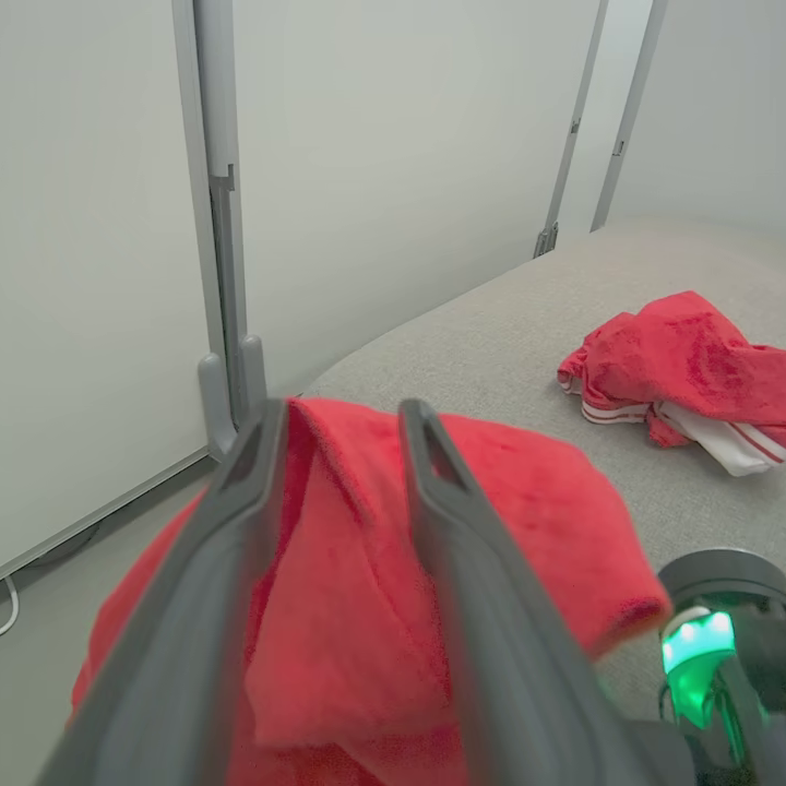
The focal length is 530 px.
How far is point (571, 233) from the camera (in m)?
1.56
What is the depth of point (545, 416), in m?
0.49
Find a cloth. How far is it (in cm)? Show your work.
Location: (669, 372)
Opposite edges: (677, 444), (724, 318)
Size in the image = √((724 − 677)² + (444 − 318)²) = 134 px
Real size ≈ 11.3 cm
Distance from the camera = focal length × real size ÷ size in the image = 530 × 11.3 ÷ 134 = 44.7 cm
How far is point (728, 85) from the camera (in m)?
1.13
